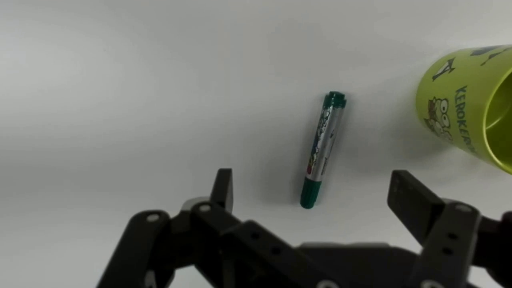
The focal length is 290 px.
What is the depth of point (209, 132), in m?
0.30
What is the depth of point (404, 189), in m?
0.14
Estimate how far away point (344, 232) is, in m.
0.32
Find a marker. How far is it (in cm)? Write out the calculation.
Pixel: (325, 140)
Opposite edges: (306, 208), (337, 91)
Size in the image = √((337 − 306)² + (208 − 91)²) = 121 px
Actual size ≈ 12.0 cm
Depth = focal length × actual size / size in the image = 290 × 12.0 / 121 = 28.8 cm
